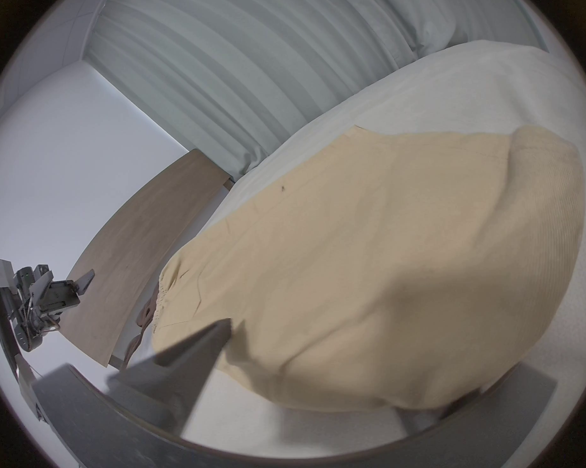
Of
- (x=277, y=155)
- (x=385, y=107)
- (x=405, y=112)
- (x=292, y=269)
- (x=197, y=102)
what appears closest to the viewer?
(x=292, y=269)

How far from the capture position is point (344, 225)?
0.352ft

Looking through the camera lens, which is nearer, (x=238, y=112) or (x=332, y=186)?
(x=332, y=186)

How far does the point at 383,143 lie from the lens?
14.3 centimetres

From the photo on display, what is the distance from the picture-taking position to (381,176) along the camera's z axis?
11.0 centimetres

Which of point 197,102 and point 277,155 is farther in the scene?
point 197,102

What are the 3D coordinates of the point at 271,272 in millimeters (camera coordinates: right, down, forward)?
(-17, 31, 130)

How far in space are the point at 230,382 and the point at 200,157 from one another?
56.85 inches

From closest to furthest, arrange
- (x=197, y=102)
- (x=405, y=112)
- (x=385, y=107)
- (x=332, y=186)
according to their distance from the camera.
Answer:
(x=332, y=186), (x=405, y=112), (x=385, y=107), (x=197, y=102)

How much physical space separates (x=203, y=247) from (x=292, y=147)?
0.51m

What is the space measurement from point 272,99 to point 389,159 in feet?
3.45

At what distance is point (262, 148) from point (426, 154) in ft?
3.94

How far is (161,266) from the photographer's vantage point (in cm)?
74.6

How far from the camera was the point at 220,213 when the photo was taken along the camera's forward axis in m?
0.74

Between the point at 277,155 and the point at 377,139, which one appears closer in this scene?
the point at 377,139

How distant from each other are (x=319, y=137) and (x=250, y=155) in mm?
897

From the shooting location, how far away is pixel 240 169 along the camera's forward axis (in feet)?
3.90

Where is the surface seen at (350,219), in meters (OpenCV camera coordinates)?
(0.039, -0.010, 0.108)

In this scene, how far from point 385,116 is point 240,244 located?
28.9cm

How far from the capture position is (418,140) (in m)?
0.10

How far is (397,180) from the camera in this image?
9.5cm

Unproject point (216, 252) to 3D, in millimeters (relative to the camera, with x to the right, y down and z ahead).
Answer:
(-120, 28, 243)

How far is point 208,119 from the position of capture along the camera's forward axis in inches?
37.26
